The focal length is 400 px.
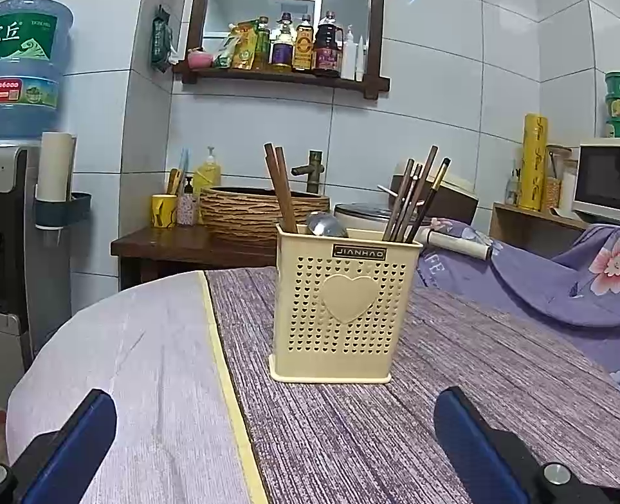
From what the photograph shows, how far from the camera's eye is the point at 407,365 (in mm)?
454

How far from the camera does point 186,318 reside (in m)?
0.514

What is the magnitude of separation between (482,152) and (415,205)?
3.940ft

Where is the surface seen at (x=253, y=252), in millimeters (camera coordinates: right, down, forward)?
(-143, -1, 1003)

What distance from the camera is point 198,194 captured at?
1.307 metres

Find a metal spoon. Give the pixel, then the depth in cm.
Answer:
(326,224), 41.2 cm

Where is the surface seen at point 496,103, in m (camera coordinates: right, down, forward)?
(0.755, -0.600, 1.392)

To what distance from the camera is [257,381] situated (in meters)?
0.385

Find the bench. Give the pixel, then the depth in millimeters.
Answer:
[377,478], 259 millimeters

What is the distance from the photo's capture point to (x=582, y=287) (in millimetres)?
822

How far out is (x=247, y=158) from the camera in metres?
1.379

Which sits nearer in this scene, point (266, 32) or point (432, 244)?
point (432, 244)

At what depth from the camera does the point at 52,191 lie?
2.528 ft

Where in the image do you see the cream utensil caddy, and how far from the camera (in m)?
(343,304), 0.380 m

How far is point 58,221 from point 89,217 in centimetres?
20.7

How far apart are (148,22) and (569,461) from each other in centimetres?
132.5

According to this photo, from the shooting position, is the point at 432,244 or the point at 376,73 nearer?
the point at 432,244

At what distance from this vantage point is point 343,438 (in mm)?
305

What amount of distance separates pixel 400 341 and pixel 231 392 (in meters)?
0.264

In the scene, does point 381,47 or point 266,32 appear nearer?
point 266,32
